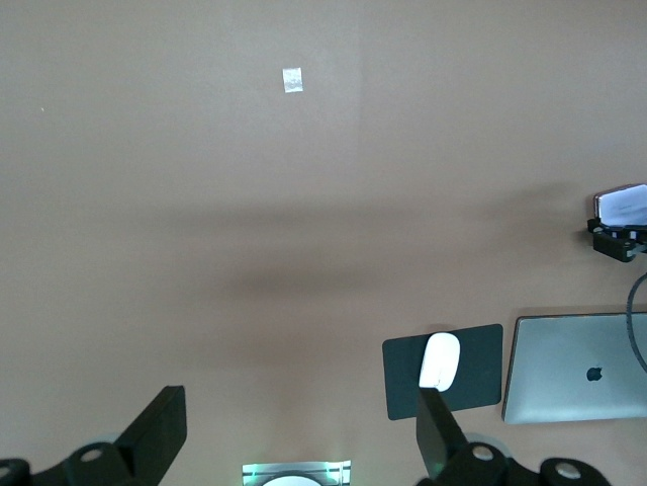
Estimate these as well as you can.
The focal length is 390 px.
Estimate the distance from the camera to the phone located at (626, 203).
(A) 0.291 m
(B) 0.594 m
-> (B) 0.594 m
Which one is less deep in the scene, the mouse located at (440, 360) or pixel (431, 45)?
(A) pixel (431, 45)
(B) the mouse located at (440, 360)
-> (A) pixel (431, 45)
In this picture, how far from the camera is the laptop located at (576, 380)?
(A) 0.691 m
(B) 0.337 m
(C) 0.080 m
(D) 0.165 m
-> (A) 0.691 m
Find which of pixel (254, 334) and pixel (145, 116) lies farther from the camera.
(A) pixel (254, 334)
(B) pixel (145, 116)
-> (A) pixel (254, 334)
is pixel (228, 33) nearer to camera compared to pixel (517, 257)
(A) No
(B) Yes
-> (B) Yes
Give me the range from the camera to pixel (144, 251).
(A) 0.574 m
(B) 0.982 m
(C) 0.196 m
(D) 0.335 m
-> (A) 0.574 m
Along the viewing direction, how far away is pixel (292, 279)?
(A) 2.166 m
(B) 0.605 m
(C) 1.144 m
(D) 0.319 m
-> (B) 0.605 m
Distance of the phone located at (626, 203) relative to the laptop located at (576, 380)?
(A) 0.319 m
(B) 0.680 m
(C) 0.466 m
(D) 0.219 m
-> (A) 0.319 m
